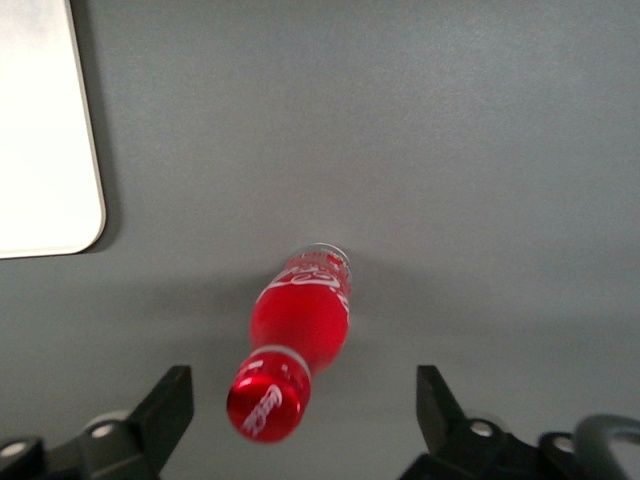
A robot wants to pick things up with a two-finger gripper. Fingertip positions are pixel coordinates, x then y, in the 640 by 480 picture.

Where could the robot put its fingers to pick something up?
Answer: [[190, 370], [371, 338]]

